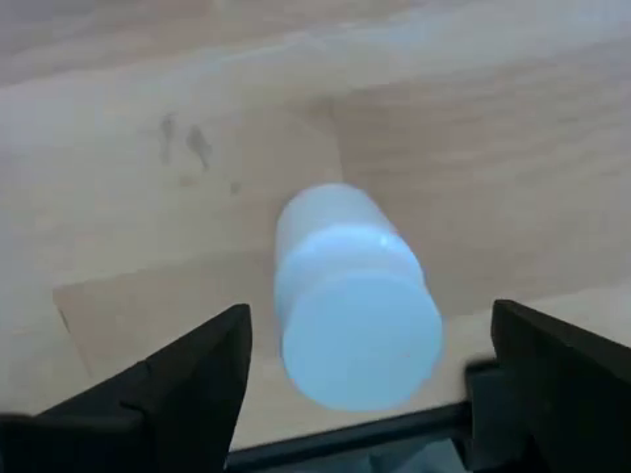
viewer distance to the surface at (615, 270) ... 17.2 cm.
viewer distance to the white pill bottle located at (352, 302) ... 8.9 cm.
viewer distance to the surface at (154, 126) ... 14.5 cm.
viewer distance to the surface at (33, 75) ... 13.8 cm.
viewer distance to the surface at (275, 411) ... 18.9 cm.
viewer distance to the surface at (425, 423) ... 19.3 cm.
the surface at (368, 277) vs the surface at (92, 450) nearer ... The surface at (92, 450).
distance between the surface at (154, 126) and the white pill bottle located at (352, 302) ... 9.8 cm.
